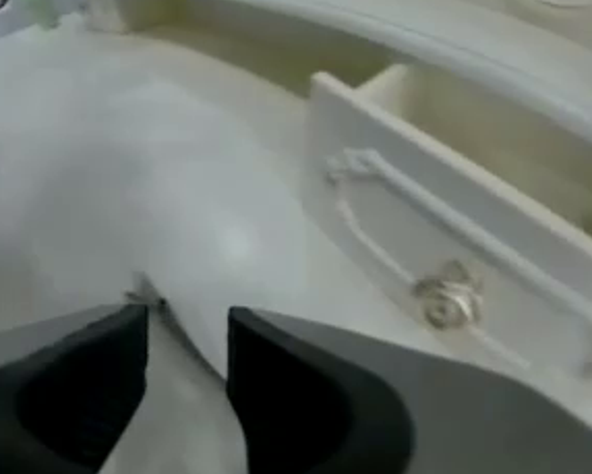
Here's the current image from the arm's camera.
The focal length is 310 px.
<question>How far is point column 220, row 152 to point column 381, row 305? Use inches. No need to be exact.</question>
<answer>About 5in</answer>
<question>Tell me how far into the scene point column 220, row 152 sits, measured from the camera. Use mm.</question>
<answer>About 209mm</answer>
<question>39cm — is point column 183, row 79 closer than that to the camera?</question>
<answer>Yes</answer>
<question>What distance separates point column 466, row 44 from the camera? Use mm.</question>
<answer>About 132mm</answer>
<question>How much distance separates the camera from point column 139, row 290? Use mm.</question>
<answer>About 146mm</answer>
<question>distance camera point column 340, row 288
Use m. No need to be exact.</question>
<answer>About 0.17m</answer>
